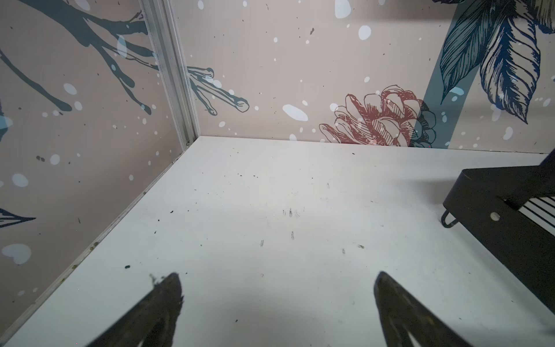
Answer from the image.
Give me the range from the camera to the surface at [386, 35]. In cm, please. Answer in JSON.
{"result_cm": 37.9}

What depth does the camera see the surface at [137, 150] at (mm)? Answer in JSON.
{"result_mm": 370}

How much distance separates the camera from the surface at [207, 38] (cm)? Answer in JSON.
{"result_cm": 40.9}

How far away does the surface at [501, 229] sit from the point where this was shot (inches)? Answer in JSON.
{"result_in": 7.7}

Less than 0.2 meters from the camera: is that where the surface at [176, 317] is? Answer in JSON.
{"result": true}

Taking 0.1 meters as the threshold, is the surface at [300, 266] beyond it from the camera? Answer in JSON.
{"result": true}

